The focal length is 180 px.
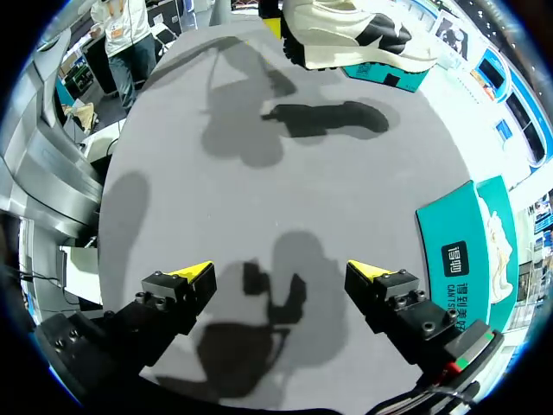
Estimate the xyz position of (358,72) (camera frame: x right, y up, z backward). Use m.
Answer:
(0.218, 0.356, -0.390)

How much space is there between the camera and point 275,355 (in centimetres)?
18.6

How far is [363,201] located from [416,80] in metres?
0.52

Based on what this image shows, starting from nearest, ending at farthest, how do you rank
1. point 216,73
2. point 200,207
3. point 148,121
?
point 200,207
point 148,121
point 216,73

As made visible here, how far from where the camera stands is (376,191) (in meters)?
0.29

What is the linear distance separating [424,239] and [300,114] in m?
0.34

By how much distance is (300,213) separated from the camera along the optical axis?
26.5cm

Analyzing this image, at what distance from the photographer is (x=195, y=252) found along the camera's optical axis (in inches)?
9.16

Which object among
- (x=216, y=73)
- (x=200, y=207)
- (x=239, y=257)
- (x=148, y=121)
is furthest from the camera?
(x=216, y=73)

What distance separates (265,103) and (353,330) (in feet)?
1.44

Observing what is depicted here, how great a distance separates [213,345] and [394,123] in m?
0.57

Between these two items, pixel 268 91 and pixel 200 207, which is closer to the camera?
pixel 200 207

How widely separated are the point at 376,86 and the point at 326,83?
17.8cm

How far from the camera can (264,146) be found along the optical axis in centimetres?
30.2

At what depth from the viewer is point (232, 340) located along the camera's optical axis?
191 millimetres

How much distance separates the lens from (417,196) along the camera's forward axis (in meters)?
0.29

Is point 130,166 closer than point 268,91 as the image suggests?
Yes

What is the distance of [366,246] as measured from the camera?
0.827 feet

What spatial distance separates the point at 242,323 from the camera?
202 millimetres

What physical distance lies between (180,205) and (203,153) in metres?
0.10

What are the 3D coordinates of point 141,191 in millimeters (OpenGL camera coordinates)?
(-247, 13, -256)

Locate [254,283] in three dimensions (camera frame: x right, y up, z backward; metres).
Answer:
(-0.035, -0.113, -0.225)

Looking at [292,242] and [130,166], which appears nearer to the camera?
[292,242]
